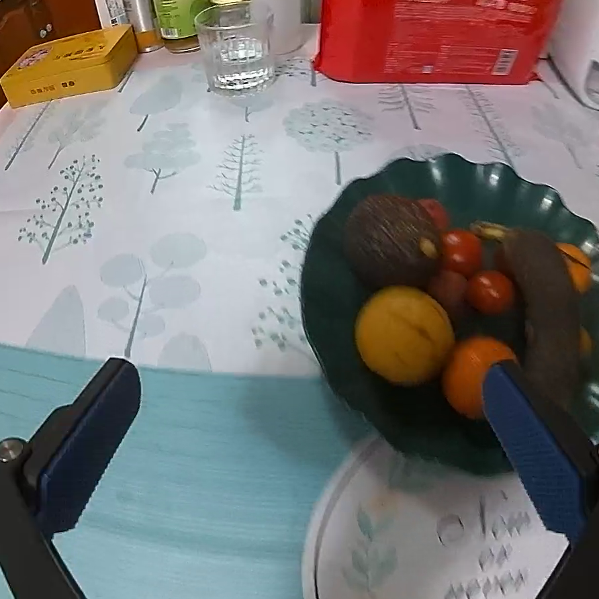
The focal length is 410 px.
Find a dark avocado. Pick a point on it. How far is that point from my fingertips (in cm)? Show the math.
Where the fingertips would meet: pixel (305, 354), depth ~ 13.1 cm
Dark avocado: pixel (390, 239), depth ~ 22.3 cm
Ahead = object depth - fingertip depth = 22.3 - 13.1 = 9.2 cm
Right of the fingertips ~ 4.6 cm
Down from the fingertips ~ -3.9 cm
Total distance = sqrt(ahead**2 + right**2 + down**2) = sqrt(9.2**2 + 4.6**2 + (-3.9)**2) = 11.0 cm
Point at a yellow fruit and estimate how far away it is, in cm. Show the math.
Location: (403, 336)
Opposite edges: (381, 376), (426, 293)
Apparent size = sqrt((426 - 381)**2 + (376 - 293)**2) = 94 px
Actual size ~ 4.9 cm
Distance = focal length * actual size / apparent size = 410 * 4.9 / 94 = 21.4 cm
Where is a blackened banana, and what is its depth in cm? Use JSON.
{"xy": [544, 309], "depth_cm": 20.2}
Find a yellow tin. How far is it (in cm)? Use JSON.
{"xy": [71, 66], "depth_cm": 41.3}
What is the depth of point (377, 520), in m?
0.186
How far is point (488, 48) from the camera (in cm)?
39.2
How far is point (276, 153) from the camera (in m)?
0.360
